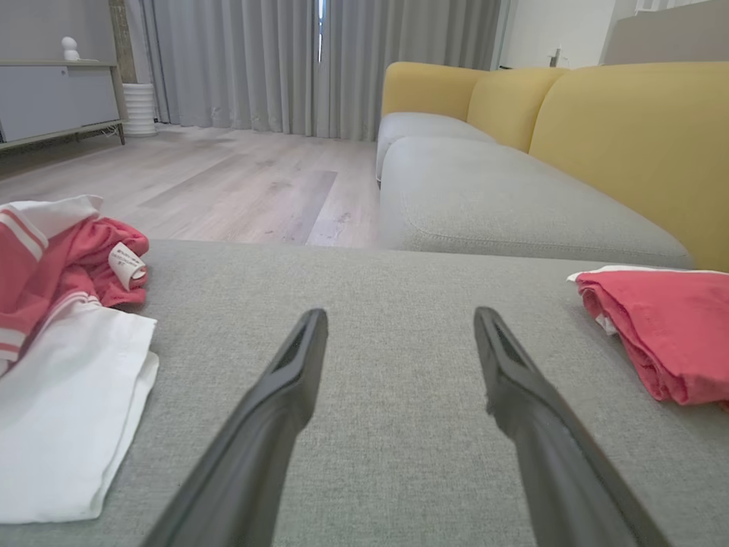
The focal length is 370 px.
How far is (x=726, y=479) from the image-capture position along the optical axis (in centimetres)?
17.0

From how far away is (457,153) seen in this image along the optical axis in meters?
1.115

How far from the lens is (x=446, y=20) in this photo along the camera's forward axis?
3132mm

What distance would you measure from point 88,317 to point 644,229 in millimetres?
831

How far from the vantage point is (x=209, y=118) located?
354.7 centimetres

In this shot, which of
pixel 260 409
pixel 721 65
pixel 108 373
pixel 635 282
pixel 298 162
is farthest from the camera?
pixel 298 162

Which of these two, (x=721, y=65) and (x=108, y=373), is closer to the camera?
(x=108, y=373)

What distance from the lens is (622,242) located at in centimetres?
60.7

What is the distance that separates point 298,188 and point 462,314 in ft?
5.917

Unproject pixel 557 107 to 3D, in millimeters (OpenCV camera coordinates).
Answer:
(711, -616, 1324)

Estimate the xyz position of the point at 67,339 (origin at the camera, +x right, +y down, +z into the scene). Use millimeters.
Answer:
(-177, 39, 230)

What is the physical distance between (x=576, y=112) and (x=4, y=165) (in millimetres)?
2687

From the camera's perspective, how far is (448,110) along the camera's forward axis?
2602mm

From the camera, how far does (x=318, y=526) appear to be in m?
0.157

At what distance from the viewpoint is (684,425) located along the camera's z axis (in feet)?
0.653

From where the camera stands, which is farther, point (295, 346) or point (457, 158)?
point (457, 158)

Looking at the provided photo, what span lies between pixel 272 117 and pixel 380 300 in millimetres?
3622

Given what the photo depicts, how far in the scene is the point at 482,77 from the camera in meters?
2.380

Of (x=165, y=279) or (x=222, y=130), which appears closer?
(x=165, y=279)

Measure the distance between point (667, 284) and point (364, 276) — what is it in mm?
250

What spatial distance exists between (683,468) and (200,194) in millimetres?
1928

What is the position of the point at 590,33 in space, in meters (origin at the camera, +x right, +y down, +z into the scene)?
(1.056, -1.132, 1.654)

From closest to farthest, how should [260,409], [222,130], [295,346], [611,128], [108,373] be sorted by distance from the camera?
[260,409] < [295,346] < [108,373] < [611,128] < [222,130]
